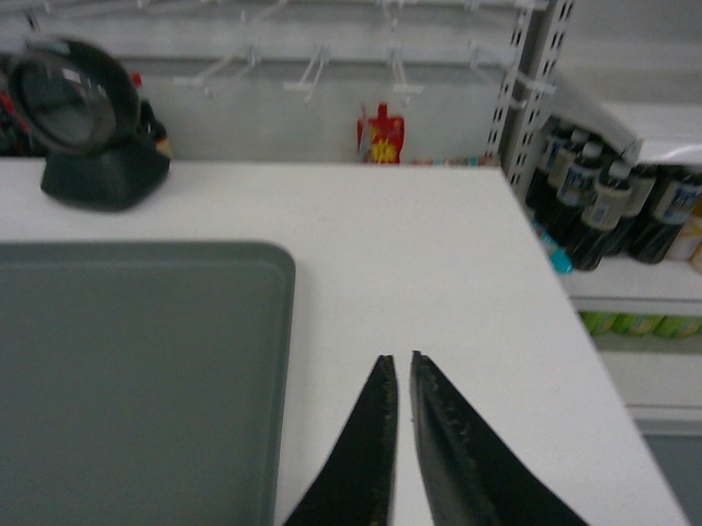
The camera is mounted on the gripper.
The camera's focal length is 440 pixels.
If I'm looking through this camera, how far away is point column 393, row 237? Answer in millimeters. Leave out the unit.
389
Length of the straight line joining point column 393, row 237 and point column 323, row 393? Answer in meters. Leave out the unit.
0.171
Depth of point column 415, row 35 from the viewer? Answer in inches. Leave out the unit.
31.3
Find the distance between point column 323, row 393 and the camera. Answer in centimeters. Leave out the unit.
26.3
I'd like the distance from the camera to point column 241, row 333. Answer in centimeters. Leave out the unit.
29.3
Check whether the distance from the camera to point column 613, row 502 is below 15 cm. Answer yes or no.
No
